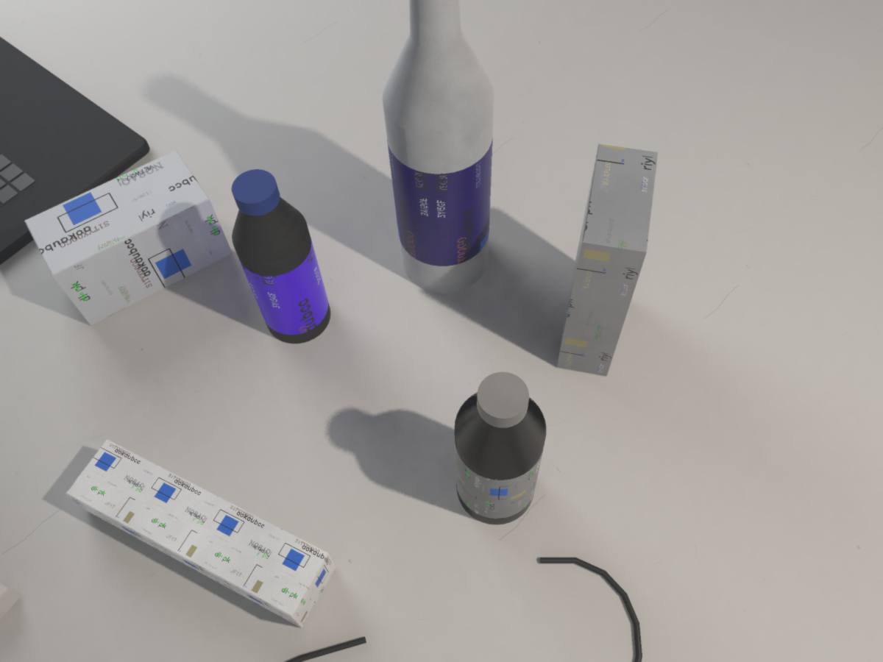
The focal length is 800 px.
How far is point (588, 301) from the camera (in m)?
0.555
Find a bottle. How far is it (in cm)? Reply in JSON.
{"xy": [279, 260], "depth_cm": 56.4}
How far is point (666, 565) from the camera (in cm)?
56.1
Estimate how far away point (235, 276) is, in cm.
69.8
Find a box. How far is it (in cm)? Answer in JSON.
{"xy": [608, 257], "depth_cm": 50.7}
